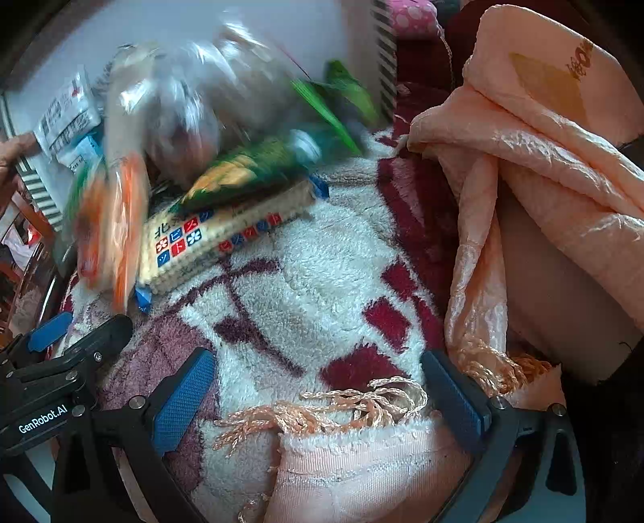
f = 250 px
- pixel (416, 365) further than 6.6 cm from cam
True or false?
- true
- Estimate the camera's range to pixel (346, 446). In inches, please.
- Estimated at 2.8 in.
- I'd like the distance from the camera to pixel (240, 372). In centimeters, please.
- It's 10.1 cm away.
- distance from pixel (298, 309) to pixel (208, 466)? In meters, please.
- roughly 0.084 m
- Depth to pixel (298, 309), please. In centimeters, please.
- About 10.9 cm from the camera.
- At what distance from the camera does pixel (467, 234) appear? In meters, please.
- About 0.111 m from the camera.
